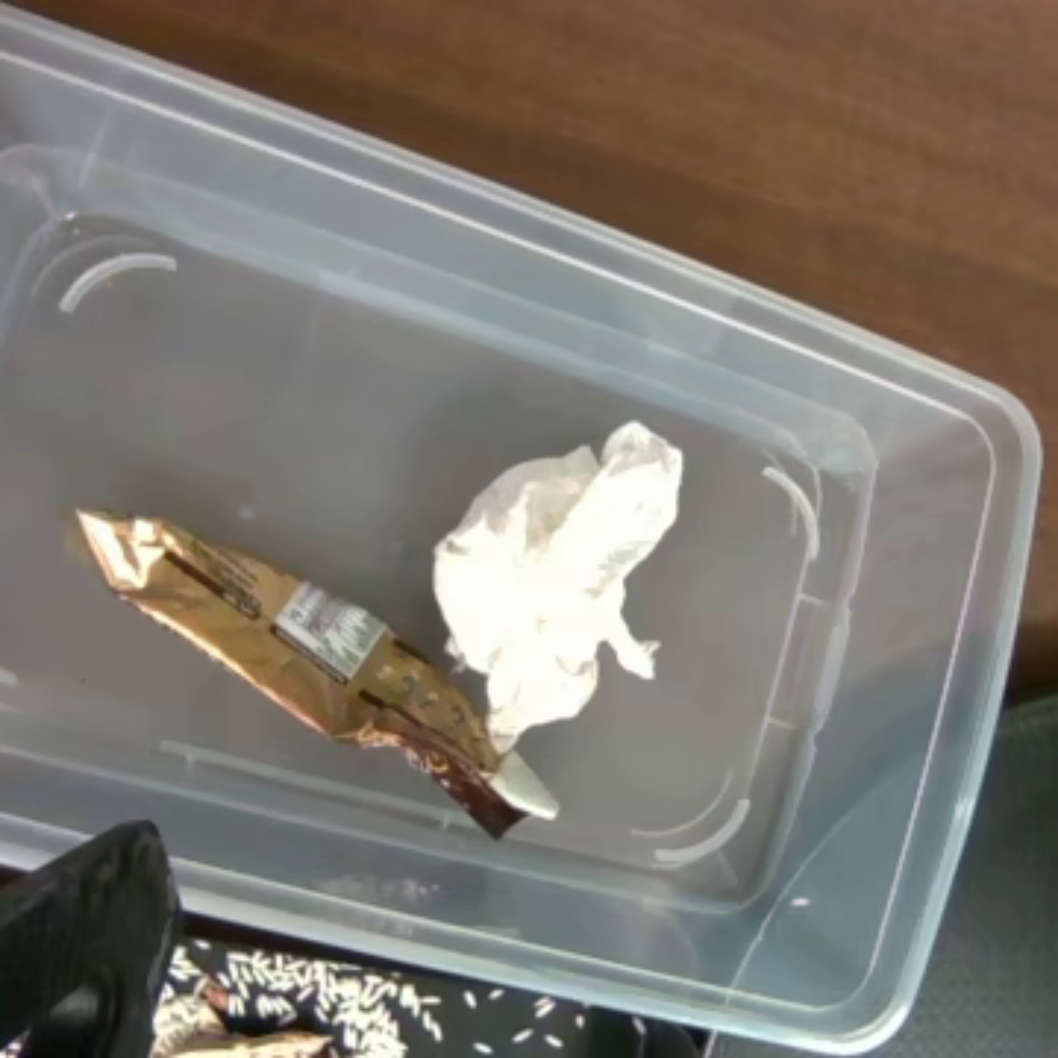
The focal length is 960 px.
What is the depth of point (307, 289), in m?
0.331
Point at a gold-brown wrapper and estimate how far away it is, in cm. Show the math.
Location: (301, 642)
Endpoints: (282, 708), (351, 605)
Apparent size = √((351 − 282)² + (708 − 605)²) = 124 px
Real size ≈ 3.8 cm
Distance = focal length × real size / apparent size = 960 × 3.8 / 124 = 29.4 cm
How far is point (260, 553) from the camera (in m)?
0.321
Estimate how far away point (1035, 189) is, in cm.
40.5
